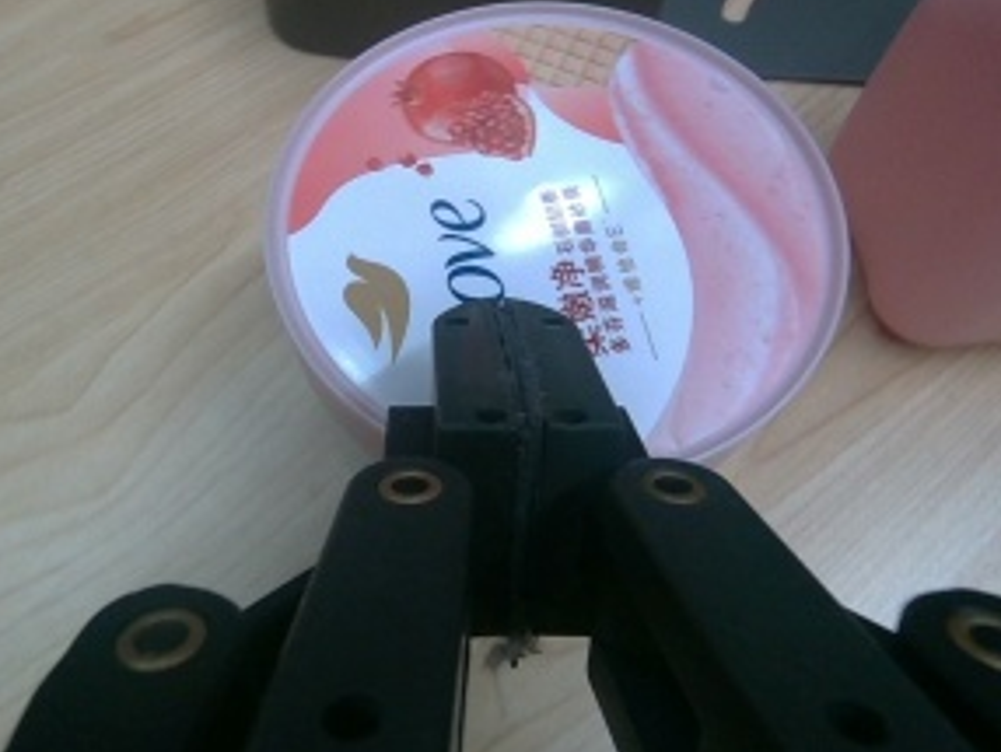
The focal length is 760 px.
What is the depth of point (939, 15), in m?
0.157
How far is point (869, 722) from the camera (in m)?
0.049
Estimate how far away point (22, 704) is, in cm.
16.2
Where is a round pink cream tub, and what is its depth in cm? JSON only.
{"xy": [544, 159], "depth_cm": 15.0}
